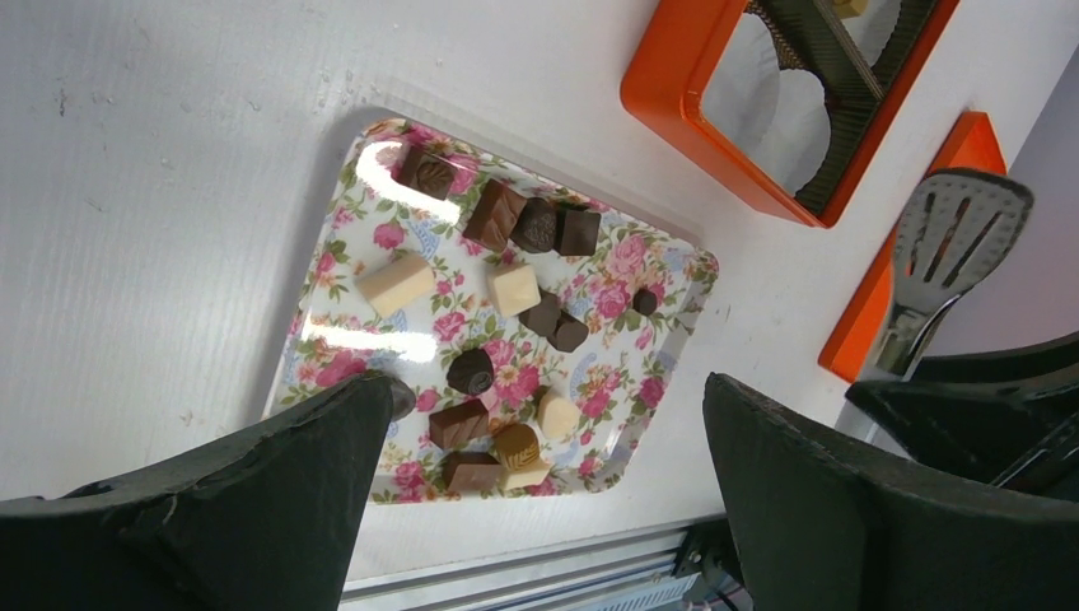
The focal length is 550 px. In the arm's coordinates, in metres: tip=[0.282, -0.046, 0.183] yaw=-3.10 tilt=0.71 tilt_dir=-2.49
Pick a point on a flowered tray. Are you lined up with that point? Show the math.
Flowered tray: pixel (387, 222)
Going straight down, the gripper lands at: (350, 216)
Error right in the image: about 0.018 m
Error up in the image: about -0.006 m
Image right, in the arm's axes = (cos(yaw), sin(yaw)) = (cos(-3.10), sin(-3.10)) = (-0.999, -0.042)
Image up, in the arm's axes = (-sin(yaw), cos(yaw)) = (0.042, -0.999)
Move = error right * image right + error up * image up = 0.018 * (-0.999, -0.042) + (-0.006) * (0.042, -0.999) = (-0.018, 0.005) m
Target = tip + move = (0.282, -0.046) + (-0.018, 0.005) = (0.264, -0.041) m
Length of the move = sqrt((-0.018)^2 + 0.005^2) = 0.019 m
Lined up (within 0.02 m)? 0.019 < 0.02, so yes
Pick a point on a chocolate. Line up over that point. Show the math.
Chocolate: pixel (500, 206)
Going straight down, the gripper lands at: (350, 216)
Error right in the image: about 0.077 m
Error up in the image: about -0.005 m
Image right, in the arm's axes = (cos(yaw), sin(yaw)) = (cos(-3.10), sin(-3.10)) = (-0.999, -0.042)
Image up, in the arm's axes = (-sin(yaw), cos(yaw)) = (0.042, -0.999)
Move = error right * image right + error up * image up = 0.077 * (-0.999, -0.042) + (-0.005) * (0.042, -0.999) = (-0.077, 0.002) m
Target = tip + move = (0.282, -0.046) + (-0.077, 0.002) = (0.205, -0.044) m
Length of the move = sqrt((-0.077)^2 + 0.002^2) = 0.077 m
Lined up to begin with (within 0.02 m)? 0.077 >= 0.02, so no
